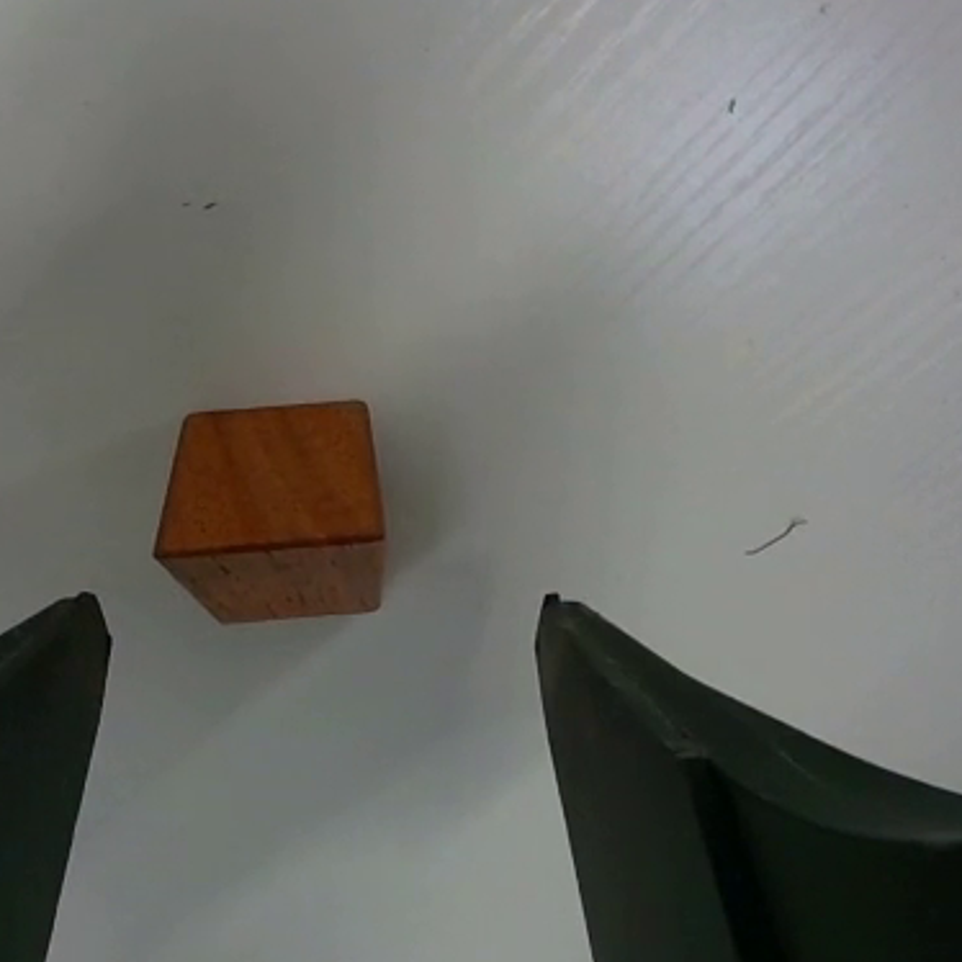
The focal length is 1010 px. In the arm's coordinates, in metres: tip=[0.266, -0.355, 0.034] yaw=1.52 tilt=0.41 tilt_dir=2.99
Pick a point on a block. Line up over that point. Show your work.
Block: at (276, 523)
Spot straight below the gripper: (316, 601)
Gap right in the picture ≈ -0.005 m
Gap up in the picture ≈ 0.019 m
Picture right, in the arm's axes = (cos(yaw), sin(yaw)) = (cos(1.52), sin(1.52)) = (0.051, 0.999)
Picture up, in the arm's axes = (-sin(yaw), cos(yaw)) = (-0.999, 0.051)
Move = gap right × picture right + gap up × picture up = -0.005 × (0.051, 0.999) + 0.019 × (-0.999, 0.051) = (-0.019, -0.004) m
New position = tip + move = (0.266, -0.355) + (-0.019, -0.004) = (0.247, -0.359) m
Distance to move = √((-0.019)² + (-0.004)²) = 0.019 m
Lined up before the move (within 0.02 m)? 0.019 < 0.02, so yes
